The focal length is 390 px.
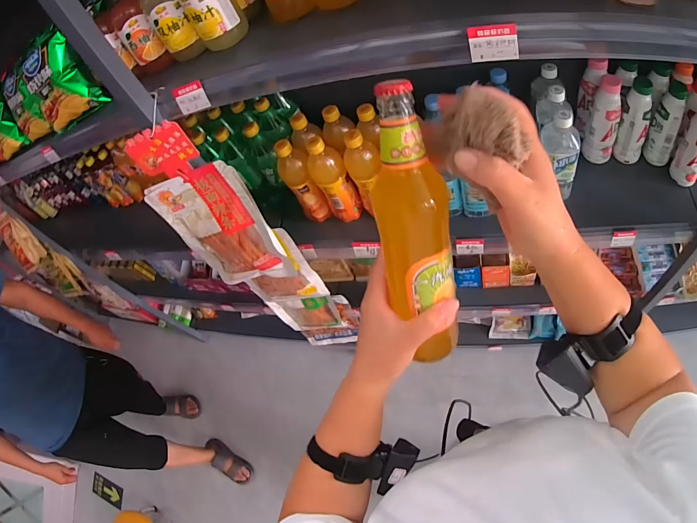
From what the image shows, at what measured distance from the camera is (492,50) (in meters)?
0.33

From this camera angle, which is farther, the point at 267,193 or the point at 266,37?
the point at 267,193

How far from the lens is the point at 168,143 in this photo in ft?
1.62

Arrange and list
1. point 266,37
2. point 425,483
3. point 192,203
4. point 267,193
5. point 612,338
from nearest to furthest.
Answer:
point 612,338 → point 425,483 → point 266,37 → point 192,203 → point 267,193

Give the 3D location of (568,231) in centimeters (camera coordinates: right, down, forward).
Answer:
(17.1, -2.1, 27.2)

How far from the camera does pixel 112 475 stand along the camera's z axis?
152.3 cm

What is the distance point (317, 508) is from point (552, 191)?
0.39 metres

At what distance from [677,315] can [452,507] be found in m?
0.95

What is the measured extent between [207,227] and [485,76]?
56.3cm

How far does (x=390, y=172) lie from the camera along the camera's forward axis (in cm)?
29.4

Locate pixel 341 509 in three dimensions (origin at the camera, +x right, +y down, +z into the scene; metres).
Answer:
(-0.010, 0.270, 0.365)

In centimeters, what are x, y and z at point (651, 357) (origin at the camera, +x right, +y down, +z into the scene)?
(27.5, 9.5, 27.3)

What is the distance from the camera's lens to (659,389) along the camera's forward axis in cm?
27.4

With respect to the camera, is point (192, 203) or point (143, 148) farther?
point (192, 203)

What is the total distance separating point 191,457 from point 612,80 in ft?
5.53

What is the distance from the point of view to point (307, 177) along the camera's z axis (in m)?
0.70

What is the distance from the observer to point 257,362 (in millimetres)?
1609

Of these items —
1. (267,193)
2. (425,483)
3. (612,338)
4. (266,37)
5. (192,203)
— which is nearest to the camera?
(612,338)

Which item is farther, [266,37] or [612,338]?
[266,37]

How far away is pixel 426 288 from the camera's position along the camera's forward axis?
32.6cm

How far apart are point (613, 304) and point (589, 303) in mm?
29

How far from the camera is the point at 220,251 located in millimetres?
660

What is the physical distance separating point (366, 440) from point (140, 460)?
120.5cm
